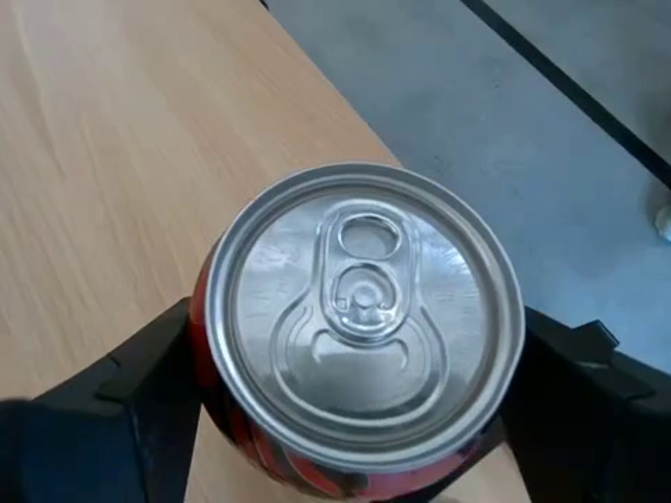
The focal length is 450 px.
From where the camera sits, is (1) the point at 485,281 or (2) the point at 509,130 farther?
(2) the point at 509,130

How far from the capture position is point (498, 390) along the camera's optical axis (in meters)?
0.07

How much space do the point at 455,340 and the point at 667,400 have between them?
2.9cm

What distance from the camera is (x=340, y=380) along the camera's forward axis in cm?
7.1

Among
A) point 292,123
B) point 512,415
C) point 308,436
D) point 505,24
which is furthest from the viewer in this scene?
point 505,24

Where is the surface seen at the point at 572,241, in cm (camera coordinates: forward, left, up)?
(132.6, -66.1, 2.9)

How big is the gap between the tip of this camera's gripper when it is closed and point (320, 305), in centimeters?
3.6

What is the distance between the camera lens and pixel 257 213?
0.08 metres

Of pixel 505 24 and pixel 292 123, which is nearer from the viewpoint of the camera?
pixel 292 123

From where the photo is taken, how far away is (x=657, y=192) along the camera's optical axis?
1.42 metres

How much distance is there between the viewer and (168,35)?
0.25 metres

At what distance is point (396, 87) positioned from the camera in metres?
1.47

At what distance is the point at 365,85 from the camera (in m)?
1.46

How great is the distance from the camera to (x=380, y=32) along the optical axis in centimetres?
156.2

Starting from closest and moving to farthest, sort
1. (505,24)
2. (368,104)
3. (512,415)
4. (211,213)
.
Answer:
(512,415)
(211,213)
(368,104)
(505,24)

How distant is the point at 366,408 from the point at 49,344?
0.17m

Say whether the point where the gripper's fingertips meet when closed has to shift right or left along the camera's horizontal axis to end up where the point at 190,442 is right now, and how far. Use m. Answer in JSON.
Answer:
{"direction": "left", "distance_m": 0.031}

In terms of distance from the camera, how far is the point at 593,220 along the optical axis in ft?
4.46

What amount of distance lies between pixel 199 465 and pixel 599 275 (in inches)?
53.52

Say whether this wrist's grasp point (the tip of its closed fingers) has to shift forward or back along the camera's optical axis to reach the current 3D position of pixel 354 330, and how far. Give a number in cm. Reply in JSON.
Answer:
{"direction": "back", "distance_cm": 3.6}

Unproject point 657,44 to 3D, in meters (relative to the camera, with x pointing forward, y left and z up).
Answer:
(1.667, -1.119, 0.724)

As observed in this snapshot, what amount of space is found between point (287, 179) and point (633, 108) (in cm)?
181.2

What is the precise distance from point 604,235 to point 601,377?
57.49 inches

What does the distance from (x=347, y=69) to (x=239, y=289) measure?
1.53 m

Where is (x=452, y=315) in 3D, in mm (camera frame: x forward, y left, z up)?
(78, -19, -11)

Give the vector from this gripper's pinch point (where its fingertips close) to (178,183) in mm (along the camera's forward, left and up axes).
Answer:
(107, 79, 52)

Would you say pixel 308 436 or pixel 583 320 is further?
pixel 583 320
